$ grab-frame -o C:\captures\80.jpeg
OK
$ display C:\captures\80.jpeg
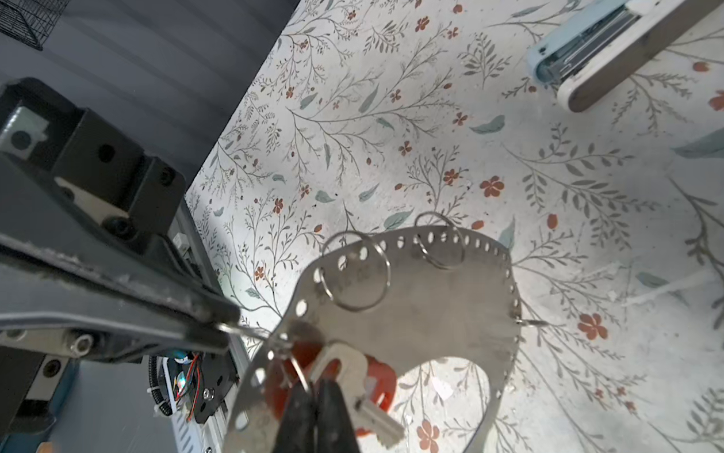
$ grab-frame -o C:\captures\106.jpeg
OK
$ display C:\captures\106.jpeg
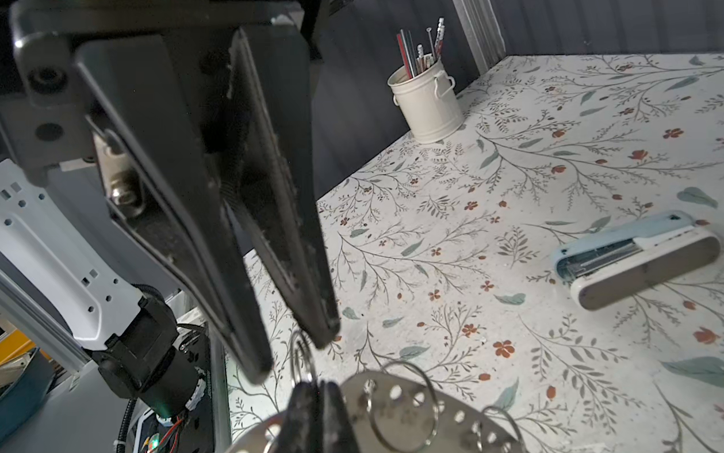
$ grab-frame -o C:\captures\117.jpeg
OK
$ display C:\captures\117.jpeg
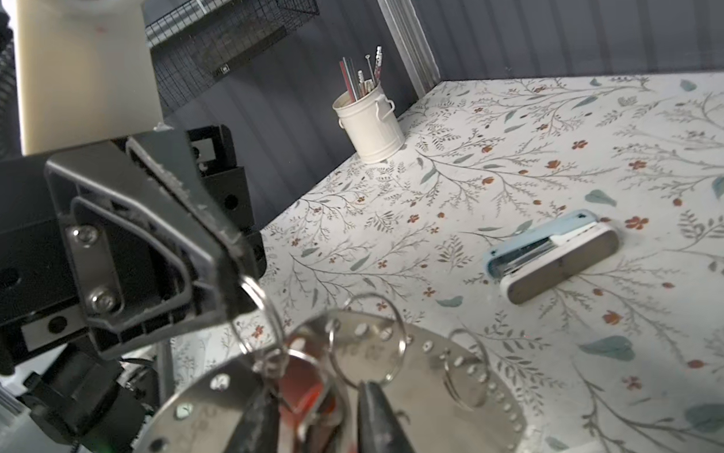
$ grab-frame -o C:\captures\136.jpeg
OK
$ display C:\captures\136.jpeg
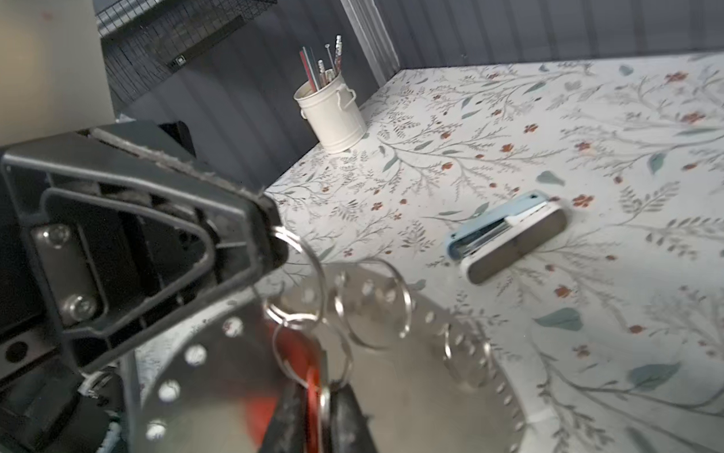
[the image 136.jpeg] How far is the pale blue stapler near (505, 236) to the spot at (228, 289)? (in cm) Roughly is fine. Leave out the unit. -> 32
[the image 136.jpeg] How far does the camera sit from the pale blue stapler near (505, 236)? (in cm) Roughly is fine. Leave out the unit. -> 37
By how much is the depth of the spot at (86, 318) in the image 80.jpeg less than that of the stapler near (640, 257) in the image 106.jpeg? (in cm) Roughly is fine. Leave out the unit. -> 25
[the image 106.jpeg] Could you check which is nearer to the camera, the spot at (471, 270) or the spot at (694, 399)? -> spot at (694, 399)
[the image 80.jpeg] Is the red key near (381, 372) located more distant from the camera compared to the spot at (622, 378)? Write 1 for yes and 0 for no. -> 0
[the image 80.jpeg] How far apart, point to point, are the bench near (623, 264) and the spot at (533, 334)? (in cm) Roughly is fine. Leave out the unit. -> 6
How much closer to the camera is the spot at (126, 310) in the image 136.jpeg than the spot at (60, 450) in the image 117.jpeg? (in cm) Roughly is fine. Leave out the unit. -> 42
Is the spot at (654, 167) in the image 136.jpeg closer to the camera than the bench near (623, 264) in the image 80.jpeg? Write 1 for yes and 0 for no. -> 0
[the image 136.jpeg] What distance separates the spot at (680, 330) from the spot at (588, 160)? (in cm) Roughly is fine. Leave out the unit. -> 19
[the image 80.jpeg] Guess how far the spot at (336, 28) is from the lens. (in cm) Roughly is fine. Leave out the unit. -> 50
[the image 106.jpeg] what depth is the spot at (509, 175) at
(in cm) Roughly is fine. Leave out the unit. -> 52
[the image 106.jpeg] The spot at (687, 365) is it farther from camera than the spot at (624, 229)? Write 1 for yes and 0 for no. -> 0
